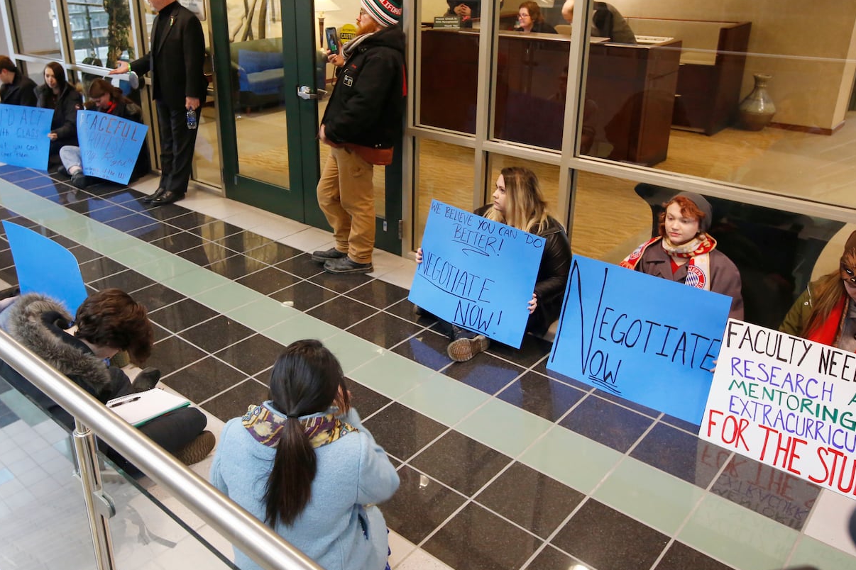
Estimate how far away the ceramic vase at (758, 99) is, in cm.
375.0
